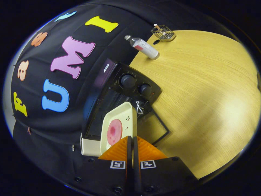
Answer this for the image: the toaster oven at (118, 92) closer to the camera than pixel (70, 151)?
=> yes
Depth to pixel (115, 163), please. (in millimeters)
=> Maybe 60 millimeters.
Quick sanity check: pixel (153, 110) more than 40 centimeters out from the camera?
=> no
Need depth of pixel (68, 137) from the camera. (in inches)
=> Estimated at 29 inches.
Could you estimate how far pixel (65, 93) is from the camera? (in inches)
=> It's about 24 inches away.
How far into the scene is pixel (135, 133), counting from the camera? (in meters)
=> The camera is 0.14 meters from pixel (135, 133).
